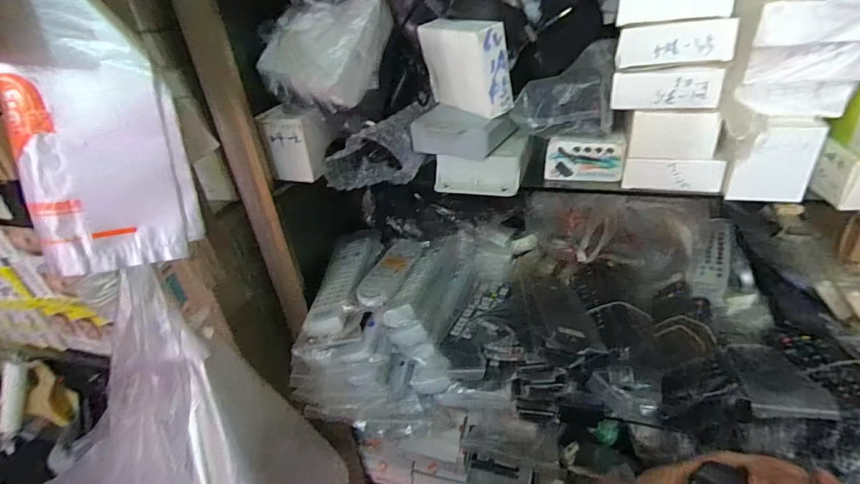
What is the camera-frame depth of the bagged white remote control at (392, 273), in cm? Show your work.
Edge pixels: (417, 241), (362, 305)
Physical span parallel to the image plane ≈ 11.1 cm
Apparent span = √((417 - 362)² + (305 - 241)²) = 84 px
Focal length ≈ 450 px
Depth = focal length · physical span / apparent span = 450 · 11.1 / 84 = 59.5 cm
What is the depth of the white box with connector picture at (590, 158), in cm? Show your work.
Edge pixels: (545, 157), (624, 159)
Physical span parallel to the image plane ≈ 7.5 cm
Apparent span = √((624 - 545)² + (159 - 157)²) = 79 px
Depth = focal length · physical span / apparent span = 450 · 7.5 / 79 = 42.7 cm
